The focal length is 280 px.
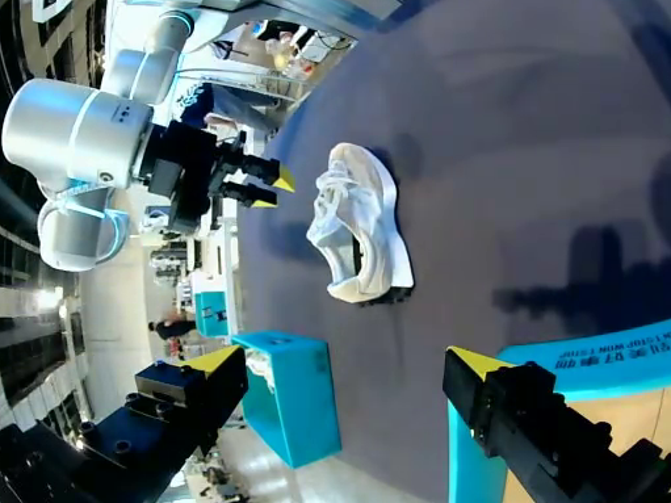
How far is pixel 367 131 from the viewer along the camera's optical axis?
49.3 centimetres

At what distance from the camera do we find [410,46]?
0.39 metres

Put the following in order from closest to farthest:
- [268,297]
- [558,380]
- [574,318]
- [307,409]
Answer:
[558,380] < [574,318] < [307,409] < [268,297]

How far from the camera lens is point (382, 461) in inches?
17.56

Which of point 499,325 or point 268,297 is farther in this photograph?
point 268,297

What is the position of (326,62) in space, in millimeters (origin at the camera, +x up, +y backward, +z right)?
(1672, -2049, -97)

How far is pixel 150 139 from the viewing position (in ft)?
0.72

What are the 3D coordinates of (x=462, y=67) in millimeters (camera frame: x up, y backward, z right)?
(273, -314, 187)

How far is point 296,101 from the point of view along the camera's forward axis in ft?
7.98

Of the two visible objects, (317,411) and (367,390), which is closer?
(367,390)

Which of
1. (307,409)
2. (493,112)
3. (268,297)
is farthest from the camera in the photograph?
(268,297)

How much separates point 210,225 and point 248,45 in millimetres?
2576

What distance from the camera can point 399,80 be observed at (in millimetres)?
418

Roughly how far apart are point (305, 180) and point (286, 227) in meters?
0.15

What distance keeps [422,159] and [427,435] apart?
0.45 metres

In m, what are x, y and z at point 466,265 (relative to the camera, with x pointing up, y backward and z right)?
(-0.019, -0.335, 0.172)

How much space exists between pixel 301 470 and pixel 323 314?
66.1 centimetres

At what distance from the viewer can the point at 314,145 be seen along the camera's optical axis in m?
0.65

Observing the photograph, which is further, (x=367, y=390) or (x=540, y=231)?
(x=367, y=390)

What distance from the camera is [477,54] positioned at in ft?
0.95

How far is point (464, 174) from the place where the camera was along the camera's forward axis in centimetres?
33.5

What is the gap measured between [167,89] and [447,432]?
86.0 centimetres

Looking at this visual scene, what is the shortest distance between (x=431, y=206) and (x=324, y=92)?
1.451ft
